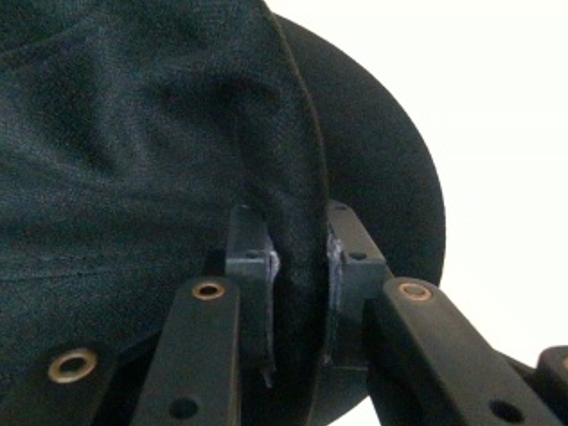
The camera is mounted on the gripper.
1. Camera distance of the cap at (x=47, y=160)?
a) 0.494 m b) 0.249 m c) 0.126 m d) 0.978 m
c
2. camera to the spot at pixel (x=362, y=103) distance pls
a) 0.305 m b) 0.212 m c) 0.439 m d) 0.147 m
d
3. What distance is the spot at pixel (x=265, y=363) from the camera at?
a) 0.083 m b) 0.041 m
a
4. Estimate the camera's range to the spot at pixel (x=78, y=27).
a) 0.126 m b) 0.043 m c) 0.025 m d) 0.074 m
a
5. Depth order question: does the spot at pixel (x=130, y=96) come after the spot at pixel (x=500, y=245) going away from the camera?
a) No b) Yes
a
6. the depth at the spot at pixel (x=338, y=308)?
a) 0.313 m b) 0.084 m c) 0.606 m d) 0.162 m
b
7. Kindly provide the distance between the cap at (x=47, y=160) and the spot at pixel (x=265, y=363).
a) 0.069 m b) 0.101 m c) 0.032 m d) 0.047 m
b
